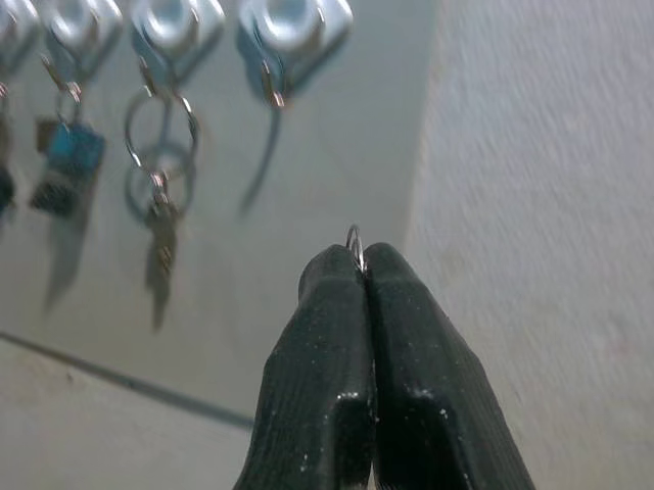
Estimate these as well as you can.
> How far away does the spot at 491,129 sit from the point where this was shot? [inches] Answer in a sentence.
The depth of the spot at 491,129 is 6.0 inches.
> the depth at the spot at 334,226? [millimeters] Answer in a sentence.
From the lens, the spot at 334,226 is about 174 millimeters away.
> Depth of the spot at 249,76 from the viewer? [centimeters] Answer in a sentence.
Measured from the camera, the spot at 249,76 is 17.6 centimeters away.
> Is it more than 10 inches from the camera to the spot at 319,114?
No
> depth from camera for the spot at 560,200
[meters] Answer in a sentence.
The spot at 560,200 is at a depth of 0.148 meters.
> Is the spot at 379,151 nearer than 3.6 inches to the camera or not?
No
